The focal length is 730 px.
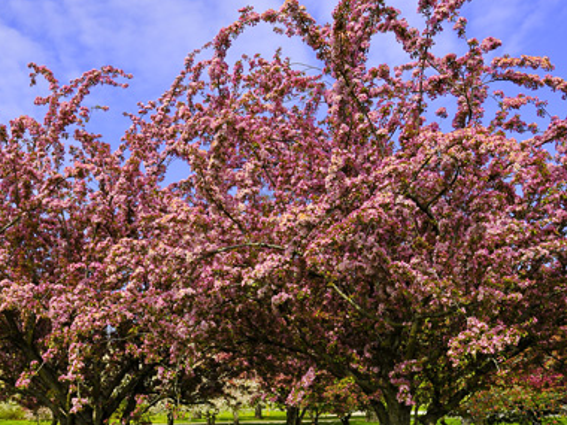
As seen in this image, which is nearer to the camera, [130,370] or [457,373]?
[457,373]

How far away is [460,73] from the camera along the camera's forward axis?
533 inches

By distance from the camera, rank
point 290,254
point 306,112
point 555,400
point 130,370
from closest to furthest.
1. point 290,254
2. point 306,112
3. point 130,370
4. point 555,400

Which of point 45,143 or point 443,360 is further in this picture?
point 45,143

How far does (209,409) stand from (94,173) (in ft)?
83.9

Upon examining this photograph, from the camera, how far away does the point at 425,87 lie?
1363 centimetres

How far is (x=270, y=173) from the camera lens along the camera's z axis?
1388cm

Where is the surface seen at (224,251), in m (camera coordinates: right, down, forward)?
(-0.99, 0.63, 12.16)

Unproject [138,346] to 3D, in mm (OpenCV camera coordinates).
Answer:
(-3129, 2857, 15721)

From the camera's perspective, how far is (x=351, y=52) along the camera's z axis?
1252 centimetres

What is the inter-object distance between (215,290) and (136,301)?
1.85m

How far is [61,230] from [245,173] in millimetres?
6302

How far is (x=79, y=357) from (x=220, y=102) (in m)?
6.22

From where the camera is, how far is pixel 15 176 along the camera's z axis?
619 inches

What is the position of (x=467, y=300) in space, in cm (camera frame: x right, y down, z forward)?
(283, 134, 1182)

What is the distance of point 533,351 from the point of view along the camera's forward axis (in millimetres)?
14666

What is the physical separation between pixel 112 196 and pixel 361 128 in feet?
20.4

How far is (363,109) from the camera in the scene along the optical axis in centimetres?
1284

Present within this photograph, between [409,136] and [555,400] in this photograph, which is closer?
[409,136]

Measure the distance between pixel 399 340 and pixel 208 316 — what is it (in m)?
3.48

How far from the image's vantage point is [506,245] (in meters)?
12.2

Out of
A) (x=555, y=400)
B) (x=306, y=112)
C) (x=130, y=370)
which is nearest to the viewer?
(x=306, y=112)

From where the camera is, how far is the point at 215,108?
15734 mm
